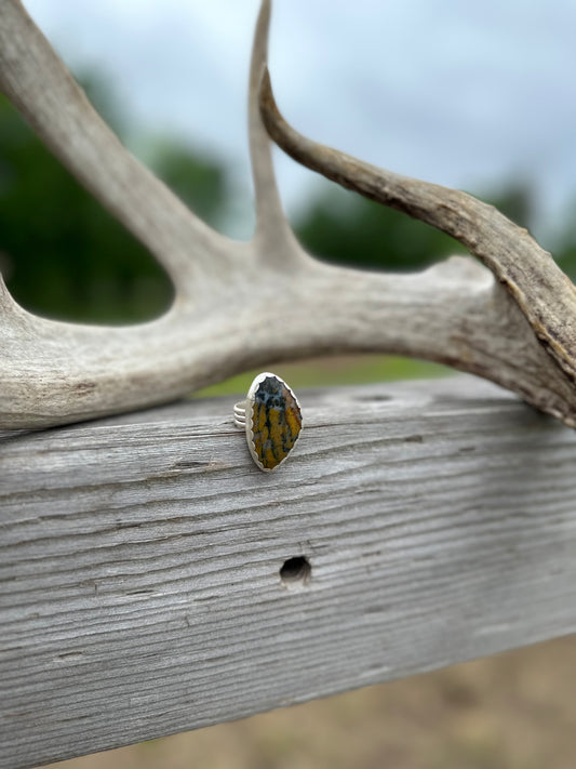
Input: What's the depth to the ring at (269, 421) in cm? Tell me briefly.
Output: Around 29.4 cm.
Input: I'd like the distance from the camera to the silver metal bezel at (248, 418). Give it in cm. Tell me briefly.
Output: Close to 29.6 cm.
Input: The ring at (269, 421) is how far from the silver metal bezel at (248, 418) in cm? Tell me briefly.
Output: Roughly 0.7 cm.
